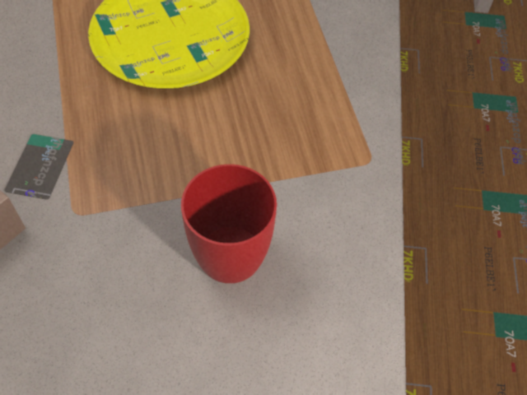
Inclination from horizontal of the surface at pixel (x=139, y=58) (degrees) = 0
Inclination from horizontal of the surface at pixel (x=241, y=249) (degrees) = 89
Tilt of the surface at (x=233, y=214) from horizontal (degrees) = 80
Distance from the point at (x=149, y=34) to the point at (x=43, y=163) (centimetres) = 24.0
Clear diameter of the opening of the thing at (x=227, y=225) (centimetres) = 8.7
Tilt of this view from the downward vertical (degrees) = 32
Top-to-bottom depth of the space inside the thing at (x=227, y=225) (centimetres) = 10.4
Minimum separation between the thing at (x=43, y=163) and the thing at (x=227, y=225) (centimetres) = 18.1
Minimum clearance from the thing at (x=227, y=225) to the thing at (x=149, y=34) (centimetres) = 19.6
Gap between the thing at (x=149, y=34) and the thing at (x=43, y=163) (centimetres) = 10.3
